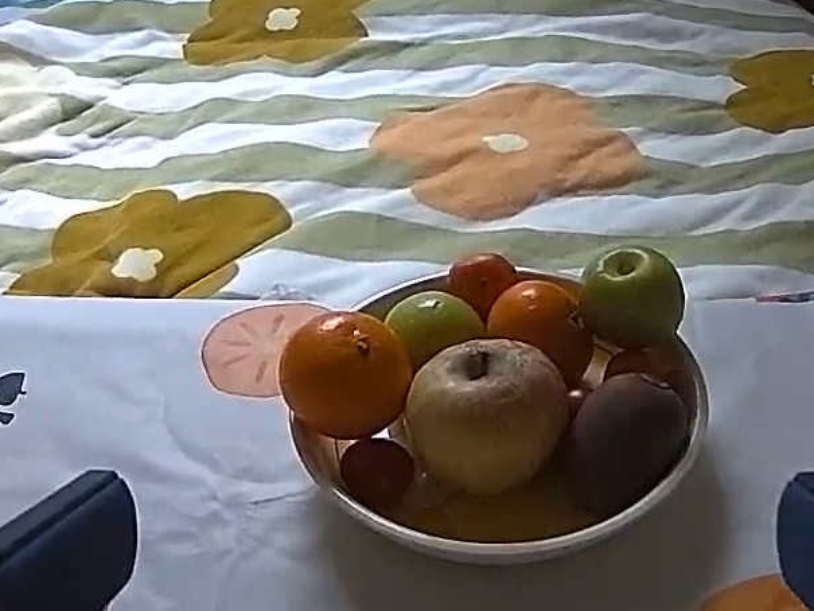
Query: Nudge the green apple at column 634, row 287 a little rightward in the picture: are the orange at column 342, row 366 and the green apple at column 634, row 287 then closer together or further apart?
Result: further apart
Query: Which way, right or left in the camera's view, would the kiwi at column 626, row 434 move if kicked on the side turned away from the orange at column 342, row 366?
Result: left
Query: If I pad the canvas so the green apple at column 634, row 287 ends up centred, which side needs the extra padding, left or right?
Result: right
